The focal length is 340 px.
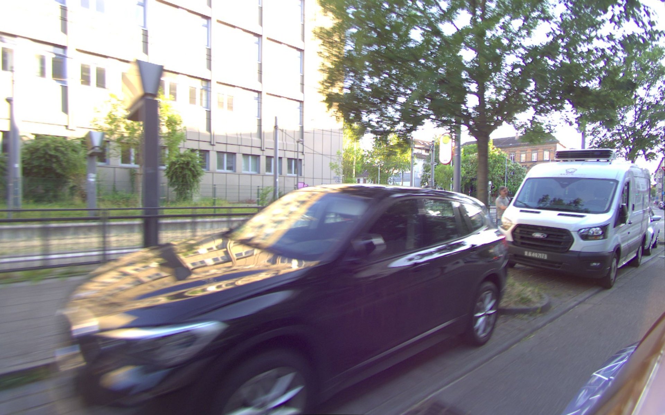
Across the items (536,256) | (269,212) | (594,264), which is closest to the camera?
(269,212)

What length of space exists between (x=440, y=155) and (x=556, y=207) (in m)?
6.79

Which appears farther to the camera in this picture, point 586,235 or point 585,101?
point 586,235

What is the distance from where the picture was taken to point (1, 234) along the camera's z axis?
36.5ft

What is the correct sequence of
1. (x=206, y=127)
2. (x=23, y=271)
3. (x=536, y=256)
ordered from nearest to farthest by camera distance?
(x=23, y=271) < (x=536, y=256) < (x=206, y=127)

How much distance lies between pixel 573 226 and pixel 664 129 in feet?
33.4

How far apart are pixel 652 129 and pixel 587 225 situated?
10746 millimetres

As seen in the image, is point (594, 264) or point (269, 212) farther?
point (594, 264)

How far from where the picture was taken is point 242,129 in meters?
28.4

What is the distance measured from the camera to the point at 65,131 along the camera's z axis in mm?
20971

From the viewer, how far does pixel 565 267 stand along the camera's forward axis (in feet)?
19.9

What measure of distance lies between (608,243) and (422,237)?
434 centimetres

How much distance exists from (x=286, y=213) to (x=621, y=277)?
7.73 meters

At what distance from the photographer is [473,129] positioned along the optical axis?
18.5 ft

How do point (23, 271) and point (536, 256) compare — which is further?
point (536, 256)

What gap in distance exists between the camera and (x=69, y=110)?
828 inches

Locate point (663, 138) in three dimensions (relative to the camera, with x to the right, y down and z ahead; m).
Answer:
(11.85, -2.23, 12.14)

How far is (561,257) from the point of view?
20.0 ft

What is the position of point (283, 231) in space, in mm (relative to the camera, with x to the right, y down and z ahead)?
(-449, 273, 3490)

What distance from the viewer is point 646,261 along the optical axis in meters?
8.92

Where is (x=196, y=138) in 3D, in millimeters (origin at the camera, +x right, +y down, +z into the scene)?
(-9899, -4714, 25959)

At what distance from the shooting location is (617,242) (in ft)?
20.0

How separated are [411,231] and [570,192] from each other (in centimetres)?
692
